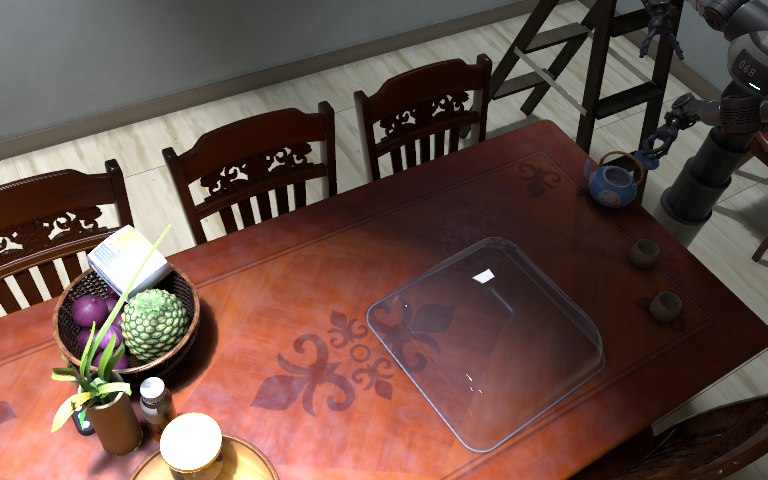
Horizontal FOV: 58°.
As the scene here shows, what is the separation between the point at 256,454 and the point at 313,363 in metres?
0.229

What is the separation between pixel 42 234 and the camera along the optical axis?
4.830 ft

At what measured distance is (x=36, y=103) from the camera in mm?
2608

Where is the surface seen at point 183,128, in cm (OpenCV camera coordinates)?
(-84.7, -47.1, 291.7)

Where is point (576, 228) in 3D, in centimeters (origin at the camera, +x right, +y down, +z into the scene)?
(49.1, -2.9, 176.3)

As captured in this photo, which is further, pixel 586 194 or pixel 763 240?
pixel 763 240

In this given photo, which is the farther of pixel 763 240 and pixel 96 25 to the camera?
pixel 763 240

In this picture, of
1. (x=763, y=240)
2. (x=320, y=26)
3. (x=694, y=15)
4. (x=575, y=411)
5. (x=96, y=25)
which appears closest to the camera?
(x=575, y=411)

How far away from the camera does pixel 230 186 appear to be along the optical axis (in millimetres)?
1643

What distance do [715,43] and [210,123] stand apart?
240.2 centimetres

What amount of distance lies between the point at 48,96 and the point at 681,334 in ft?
7.660

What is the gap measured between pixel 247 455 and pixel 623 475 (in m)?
0.869

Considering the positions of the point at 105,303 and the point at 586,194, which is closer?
the point at 105,303

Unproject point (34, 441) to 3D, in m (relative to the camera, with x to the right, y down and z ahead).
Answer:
(-0.642, 0.370, 1.269)

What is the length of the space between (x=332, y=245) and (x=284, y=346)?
0.294 metres

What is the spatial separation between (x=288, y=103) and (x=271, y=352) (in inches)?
73.53

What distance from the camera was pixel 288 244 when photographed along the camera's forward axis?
63.97 inches

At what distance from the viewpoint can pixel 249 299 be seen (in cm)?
151.6

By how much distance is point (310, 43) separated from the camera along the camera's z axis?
122.84 inches

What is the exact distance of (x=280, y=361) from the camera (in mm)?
1429

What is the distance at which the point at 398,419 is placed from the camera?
1.377 meters

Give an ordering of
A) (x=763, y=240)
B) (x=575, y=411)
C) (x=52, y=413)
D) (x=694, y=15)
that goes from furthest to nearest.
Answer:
(x=694, y=15), (x=763, y=240), (x=575, y=411), (x=52, y=413)

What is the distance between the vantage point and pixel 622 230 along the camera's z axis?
177.7cm
